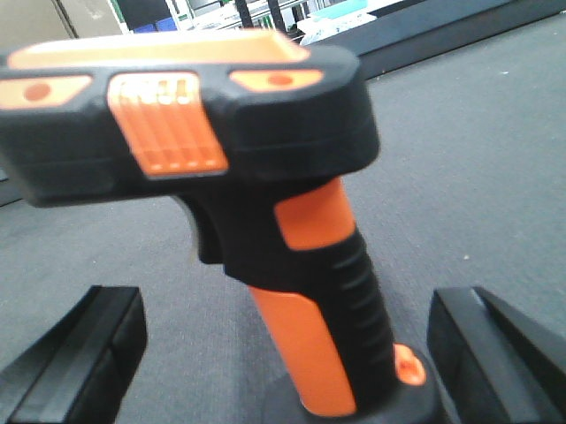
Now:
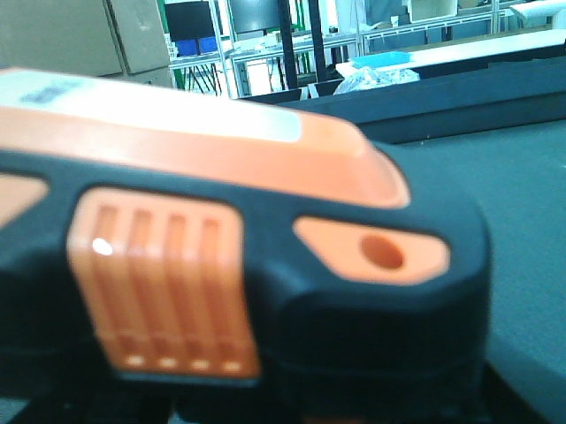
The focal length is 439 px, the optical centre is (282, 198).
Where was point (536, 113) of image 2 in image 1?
[479, 30]
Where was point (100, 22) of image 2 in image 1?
[52, 17]
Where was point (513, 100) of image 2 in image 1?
[455, 21]
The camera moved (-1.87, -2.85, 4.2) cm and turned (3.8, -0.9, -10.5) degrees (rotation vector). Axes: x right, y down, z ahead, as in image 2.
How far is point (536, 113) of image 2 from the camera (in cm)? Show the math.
In image 1: (479, 30)
Lens distortion: small
Corrected for the turn = (479, 30) rotated by (-3.8, 0.9, 10.5) degrees = (508, 100)
Disparity in x = 508 - 536 = -28 px
Pixels from centre = 508 - 282 = 226 px
Depth = (focal length × move right - pixels from centre × move ahead) / disparity = (439 × (-1.87) - 226 × 4.2) / (-28) = (-820.93 - 949.2) / (-28) = -1770.13 / (-28) = 63.2 cm
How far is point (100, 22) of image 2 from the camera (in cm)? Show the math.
In image 1: (52, 17)
Lens distortion: small
Corrected for the turn = (52, 17) rotated by (-3.8, 0.9, 10.5) degrees = (100, 15)
Disparity in y = 15 - 22 = -7 px, too small to triangulate
Depth ≈ 67.5 cm
